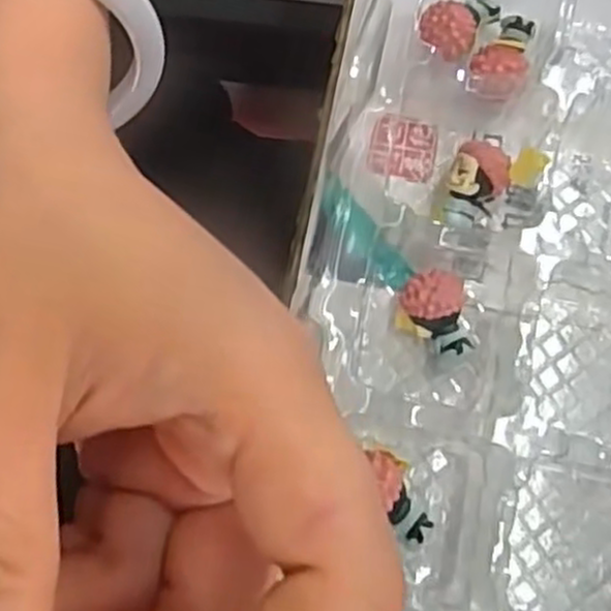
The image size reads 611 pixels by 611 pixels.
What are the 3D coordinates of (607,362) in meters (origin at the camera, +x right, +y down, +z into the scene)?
(0.095, 0.017, 0.252)

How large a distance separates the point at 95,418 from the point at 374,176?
16.5 cm

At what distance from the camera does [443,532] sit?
0.246 meters

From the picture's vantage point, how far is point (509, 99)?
0.257 meters

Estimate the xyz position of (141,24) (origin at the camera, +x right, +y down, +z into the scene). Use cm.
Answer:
(-3.9, -6.7, 17.8)

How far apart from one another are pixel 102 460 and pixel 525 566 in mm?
148

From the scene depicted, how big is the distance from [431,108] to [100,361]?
0.598 feet

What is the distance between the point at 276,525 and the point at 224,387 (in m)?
0.019

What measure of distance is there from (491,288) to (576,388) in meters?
0.039

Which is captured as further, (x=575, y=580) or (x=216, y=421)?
(x=575, y=580)

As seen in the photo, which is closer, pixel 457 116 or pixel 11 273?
pixel 11 273

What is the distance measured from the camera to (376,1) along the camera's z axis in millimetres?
265

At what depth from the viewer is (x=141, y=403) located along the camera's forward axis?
4.71 inches

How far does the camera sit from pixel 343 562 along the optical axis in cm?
10.6

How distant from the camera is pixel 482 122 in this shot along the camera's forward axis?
0.864ft

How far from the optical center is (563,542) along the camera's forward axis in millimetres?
244

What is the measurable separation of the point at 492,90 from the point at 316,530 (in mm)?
190

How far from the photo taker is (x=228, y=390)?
0.114m

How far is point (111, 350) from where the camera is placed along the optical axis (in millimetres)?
118

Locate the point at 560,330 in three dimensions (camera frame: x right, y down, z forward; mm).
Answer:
(81, 7, 253)

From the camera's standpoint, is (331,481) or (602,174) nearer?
(331,481)
